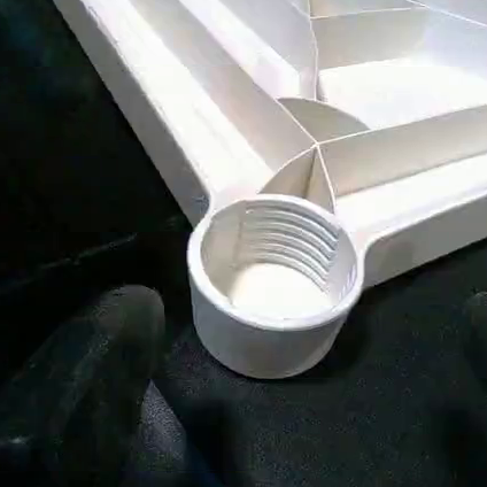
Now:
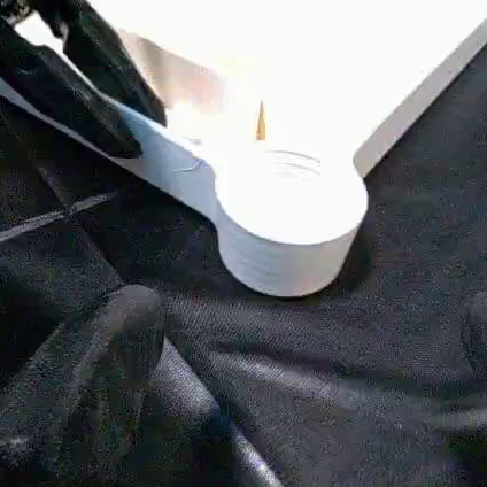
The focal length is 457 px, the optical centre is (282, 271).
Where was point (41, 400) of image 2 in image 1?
on the gripper
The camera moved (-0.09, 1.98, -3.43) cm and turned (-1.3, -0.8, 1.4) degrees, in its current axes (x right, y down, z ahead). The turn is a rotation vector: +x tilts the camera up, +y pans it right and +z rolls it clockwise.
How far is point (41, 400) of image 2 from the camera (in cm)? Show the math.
In image 1: it moves with the camera, so can't triangulate
Depth ~ 6.2 cm
